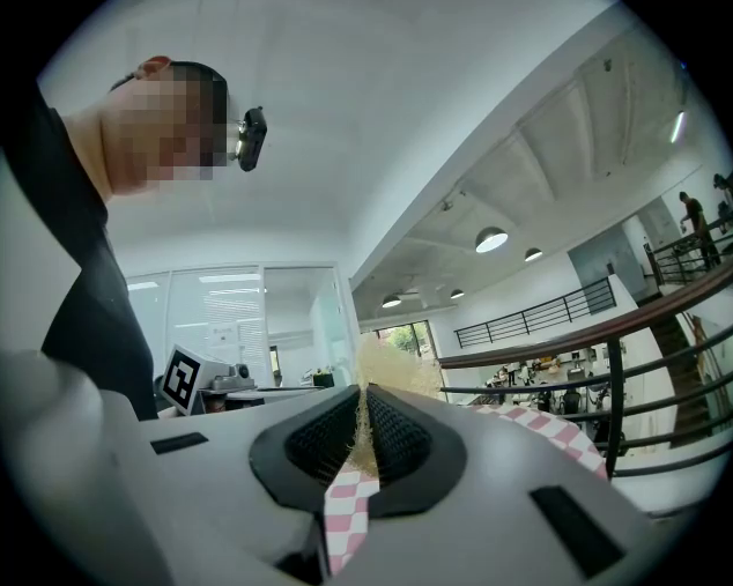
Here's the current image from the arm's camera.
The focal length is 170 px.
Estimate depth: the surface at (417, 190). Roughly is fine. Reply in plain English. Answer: Roughly 117 centimetres from the viewpoint.
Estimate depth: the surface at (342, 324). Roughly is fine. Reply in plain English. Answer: Roughly 205 centimetres from the viewpoint.
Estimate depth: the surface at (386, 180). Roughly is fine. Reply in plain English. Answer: Roughly 153 centimetres from the viewpoint.
